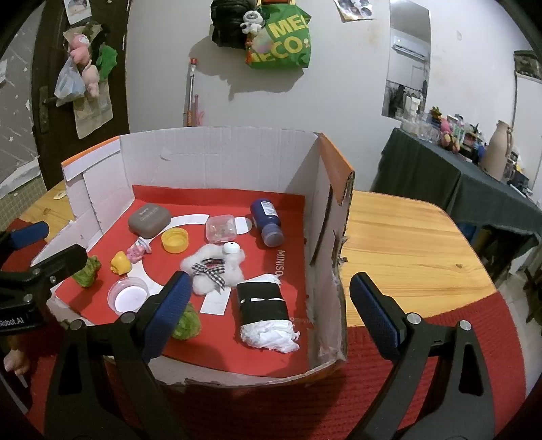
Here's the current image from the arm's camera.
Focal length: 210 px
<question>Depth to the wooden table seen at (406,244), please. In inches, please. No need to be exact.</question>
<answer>9 in, roughly.</answer>
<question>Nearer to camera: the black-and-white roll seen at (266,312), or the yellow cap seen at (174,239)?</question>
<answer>The nearer one is the black-and-white roll.</answer>
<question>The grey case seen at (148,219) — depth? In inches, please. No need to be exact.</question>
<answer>Roughly 9 in.</answer>
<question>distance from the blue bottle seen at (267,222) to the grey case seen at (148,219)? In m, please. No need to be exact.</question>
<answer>Approximately 0.14 m.</answer>
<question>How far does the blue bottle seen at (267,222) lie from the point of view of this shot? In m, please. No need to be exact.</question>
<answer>0.22 m from the camera.</answer>
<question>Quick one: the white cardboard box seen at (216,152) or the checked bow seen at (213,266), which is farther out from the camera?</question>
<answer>The white cardboard box is the farther one.</answer>
